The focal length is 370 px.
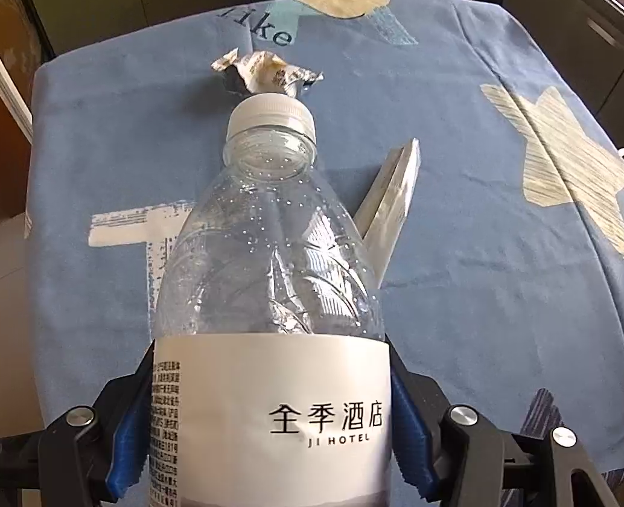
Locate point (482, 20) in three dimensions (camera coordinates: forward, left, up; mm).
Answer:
(394, -242, 310)

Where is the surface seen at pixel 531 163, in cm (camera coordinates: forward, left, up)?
(29.2, -20.4, 8.0)

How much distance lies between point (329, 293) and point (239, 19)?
0.35 m

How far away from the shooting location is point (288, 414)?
2.68 inches

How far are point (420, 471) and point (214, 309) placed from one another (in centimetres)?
5.9

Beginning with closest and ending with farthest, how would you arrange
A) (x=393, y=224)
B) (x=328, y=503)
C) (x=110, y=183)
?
(x=328, y=503), (x=393, y=224), (x=110, y=183)

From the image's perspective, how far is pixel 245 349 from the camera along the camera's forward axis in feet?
0.24

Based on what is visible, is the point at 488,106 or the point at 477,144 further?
the point at 488,106

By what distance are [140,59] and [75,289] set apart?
234 mm

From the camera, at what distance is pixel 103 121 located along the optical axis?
0.881 feet

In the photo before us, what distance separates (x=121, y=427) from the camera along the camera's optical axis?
2.72 inches

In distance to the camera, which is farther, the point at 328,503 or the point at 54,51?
the point at 54,51

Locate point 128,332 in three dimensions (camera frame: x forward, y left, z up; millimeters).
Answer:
(199, 108, -48)

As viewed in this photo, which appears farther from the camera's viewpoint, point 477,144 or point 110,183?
point 477,144

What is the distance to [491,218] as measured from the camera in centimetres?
25.8

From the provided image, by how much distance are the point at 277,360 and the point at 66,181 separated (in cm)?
26.3

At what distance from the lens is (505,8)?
79.0 cm

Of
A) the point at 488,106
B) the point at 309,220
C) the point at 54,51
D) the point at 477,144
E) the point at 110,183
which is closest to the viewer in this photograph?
the point at 309,220

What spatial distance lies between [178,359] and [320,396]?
3.2 cm

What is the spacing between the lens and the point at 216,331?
0.07 m

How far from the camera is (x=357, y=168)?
0.877ft

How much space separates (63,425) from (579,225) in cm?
36.2

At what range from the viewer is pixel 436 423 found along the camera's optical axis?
0.08 meters
